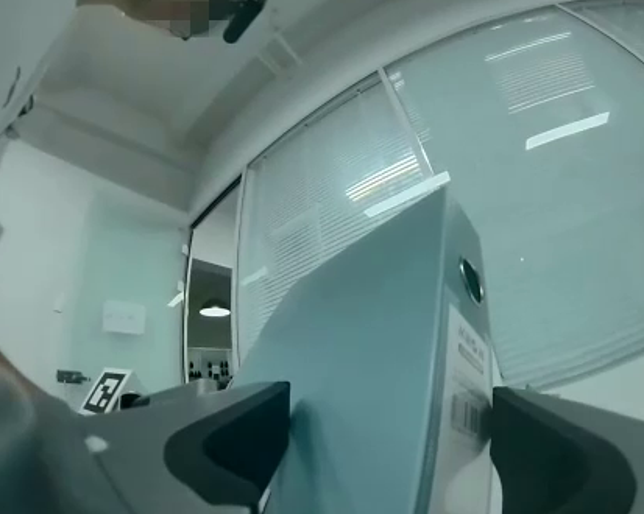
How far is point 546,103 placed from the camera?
1.558ft

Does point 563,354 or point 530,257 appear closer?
point 563,354

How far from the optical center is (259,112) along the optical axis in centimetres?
180.8

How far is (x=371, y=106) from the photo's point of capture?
103.1cm

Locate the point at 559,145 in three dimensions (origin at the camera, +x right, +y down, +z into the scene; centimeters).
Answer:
(66.0, -35.3, 43.3)

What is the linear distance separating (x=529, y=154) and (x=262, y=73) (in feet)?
7.201

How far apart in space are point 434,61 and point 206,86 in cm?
191.1

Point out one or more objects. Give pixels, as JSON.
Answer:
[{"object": "white label", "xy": [474, 362]}]

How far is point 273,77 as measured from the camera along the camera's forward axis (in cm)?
188.7

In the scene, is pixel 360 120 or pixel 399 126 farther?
pixel 360 120

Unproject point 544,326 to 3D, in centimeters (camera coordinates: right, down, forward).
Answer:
(51.5, 16.3, 38.0)

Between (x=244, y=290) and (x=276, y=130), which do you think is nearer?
(x=244, y=290)

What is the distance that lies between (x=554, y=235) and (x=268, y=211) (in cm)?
124.5

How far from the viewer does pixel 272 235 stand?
1202 millimetres

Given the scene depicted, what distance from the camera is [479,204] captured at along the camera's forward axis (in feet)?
1.868

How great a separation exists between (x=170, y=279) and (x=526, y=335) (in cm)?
218.7

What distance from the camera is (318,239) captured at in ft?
3.187

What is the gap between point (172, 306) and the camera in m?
1.743
